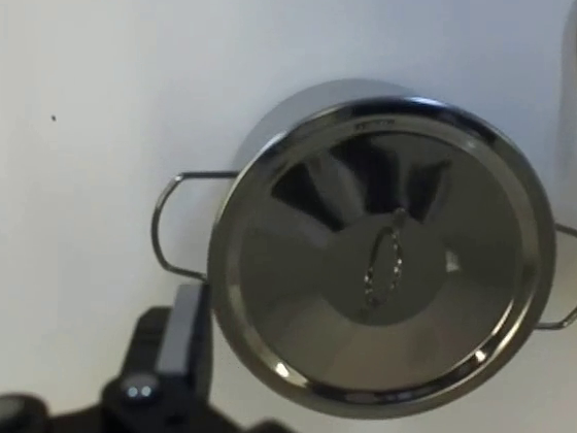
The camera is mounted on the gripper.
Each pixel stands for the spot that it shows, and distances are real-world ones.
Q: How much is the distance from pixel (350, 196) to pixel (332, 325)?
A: approx 4.1 centimetres
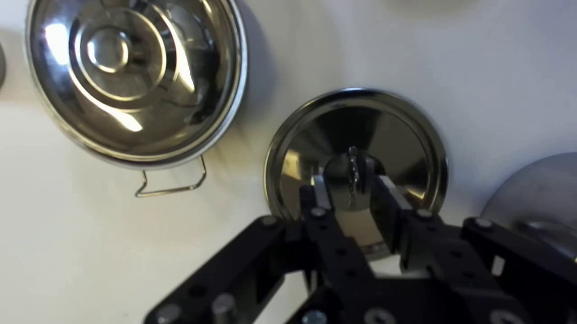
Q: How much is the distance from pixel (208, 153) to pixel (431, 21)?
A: approx 13.8 centimetres
